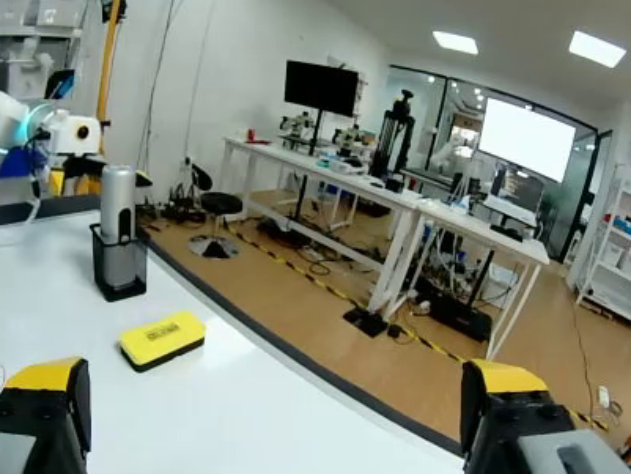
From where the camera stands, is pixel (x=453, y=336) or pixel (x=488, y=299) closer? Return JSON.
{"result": "pixel (x=453, y=336)"}

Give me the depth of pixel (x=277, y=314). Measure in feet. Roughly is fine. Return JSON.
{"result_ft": 6}

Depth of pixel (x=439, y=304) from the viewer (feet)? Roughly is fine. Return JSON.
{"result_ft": 7}

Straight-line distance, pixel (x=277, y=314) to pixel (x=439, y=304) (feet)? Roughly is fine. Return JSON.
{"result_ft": 4}

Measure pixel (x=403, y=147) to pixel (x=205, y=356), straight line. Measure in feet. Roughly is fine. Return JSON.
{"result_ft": 15}

